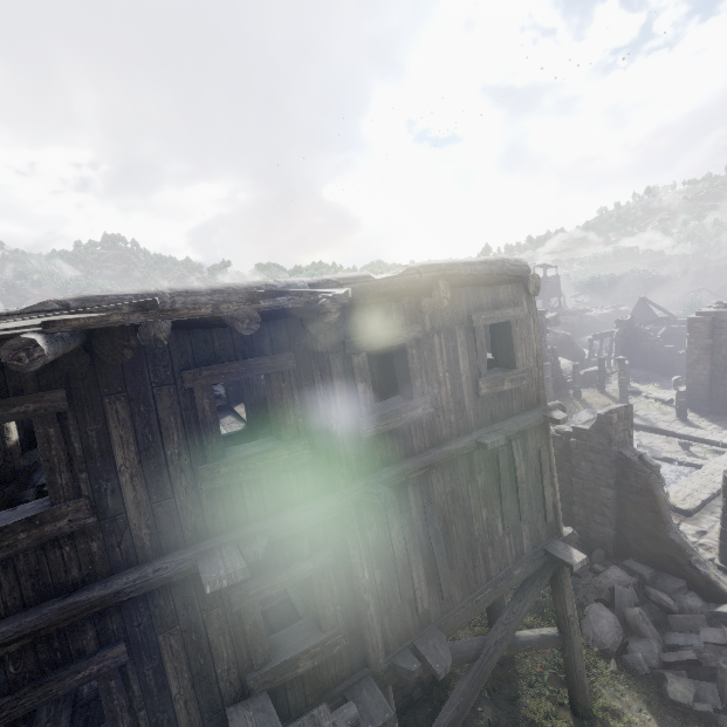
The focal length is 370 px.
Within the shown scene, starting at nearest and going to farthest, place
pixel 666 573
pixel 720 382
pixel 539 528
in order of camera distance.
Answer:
pixel 539 528, pixel 666 573, pixel 720 382

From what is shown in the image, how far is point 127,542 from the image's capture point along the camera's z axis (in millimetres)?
4001

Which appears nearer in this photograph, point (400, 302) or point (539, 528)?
point (400, 302)

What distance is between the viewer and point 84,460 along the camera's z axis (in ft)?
12.6

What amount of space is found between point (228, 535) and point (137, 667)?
1.57 meters

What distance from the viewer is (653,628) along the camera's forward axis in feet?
32.2

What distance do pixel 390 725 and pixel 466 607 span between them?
84.8 inches

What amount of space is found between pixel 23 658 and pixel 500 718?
9.39m

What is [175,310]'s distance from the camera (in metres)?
3.09

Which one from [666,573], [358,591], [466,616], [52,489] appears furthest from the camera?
[666,573]

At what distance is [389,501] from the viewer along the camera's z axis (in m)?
5.62

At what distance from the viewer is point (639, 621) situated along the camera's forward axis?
9.94 m

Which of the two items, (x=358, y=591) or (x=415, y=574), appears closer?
(x=358, y=591)

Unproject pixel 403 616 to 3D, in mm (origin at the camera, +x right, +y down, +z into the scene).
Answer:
(615, 3912, 5800)

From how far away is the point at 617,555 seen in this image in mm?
12575

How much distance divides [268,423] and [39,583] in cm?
558

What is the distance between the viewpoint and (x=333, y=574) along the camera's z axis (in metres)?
5.21

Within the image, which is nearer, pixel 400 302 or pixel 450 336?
pixel 400 302

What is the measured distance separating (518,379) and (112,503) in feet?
20.8

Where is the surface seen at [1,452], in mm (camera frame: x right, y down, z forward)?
(-6448, 1581, 6643)

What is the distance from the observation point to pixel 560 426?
1386cm

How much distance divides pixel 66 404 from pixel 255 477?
6.89 ft

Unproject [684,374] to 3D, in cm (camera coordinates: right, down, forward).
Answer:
(2953, 95, 3465)
